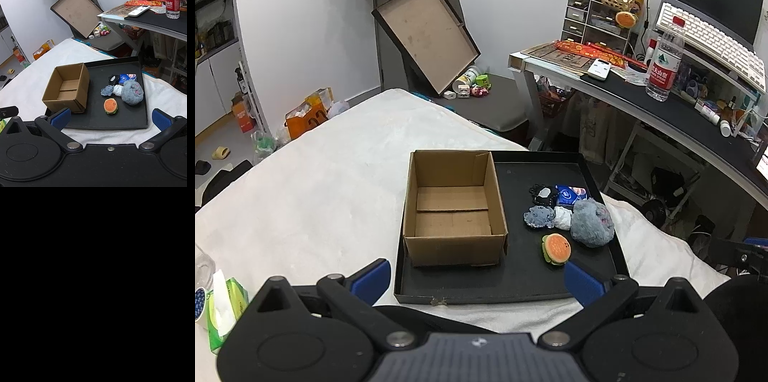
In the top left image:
Operator: For a 0.02 metres opening, is the burger plush at x=111, y=106 narrow enough? Write 1 for yes and 0 for no.
Robot: 0
Operator: Could you figure out which of the big grey fluffy plush at x=132, y=92 and the black-and-white plush at x=113, y=79 is farther away?
Robot: The farther one is the black-and-white plush.
Operator: How far is the desk at x=184, y=22 located from the burger plush at x=111, y=106? Give it in m.
Robot: About 0.437 metres.
